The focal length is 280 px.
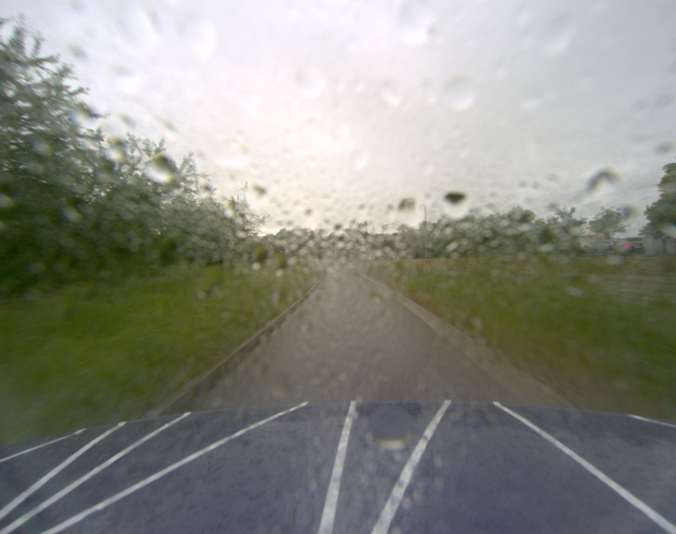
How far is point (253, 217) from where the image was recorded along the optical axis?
84.1 ft

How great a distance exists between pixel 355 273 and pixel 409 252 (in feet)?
128

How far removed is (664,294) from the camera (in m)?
3.11

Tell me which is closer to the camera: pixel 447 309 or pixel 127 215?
pixel 447 309

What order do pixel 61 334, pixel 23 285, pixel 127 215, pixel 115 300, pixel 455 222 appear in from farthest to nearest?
pixel 455 222, pixel 127 215, pixel 23 285, pixel 115 300, pixel 61 334

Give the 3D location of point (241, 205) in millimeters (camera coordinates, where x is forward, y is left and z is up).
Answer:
(24539, 8271, 5350)

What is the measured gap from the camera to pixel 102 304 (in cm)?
592

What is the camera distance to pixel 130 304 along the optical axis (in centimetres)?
615

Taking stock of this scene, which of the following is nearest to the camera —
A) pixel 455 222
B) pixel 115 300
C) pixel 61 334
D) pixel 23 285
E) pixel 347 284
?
pixel 61 334

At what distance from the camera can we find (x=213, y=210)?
24.4 meters

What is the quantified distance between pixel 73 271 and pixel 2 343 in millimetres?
9541

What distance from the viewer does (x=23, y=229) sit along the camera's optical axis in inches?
308

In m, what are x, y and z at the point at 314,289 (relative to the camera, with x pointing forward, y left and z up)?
(15.10, 1.19, -1.21)

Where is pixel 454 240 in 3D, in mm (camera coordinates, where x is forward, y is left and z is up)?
(46869, -20404, 4675)

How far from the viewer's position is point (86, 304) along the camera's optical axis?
543 centimetres

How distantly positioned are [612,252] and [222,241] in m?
29.6

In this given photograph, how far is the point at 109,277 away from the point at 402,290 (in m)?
12.0

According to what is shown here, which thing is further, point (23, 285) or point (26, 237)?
point (23, 285)

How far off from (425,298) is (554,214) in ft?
91.9

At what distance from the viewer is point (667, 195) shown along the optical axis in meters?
22.1

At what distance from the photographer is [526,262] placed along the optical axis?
2266 cm

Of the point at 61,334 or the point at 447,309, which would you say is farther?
the point at 447,309

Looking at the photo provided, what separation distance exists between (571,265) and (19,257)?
90.6 ft
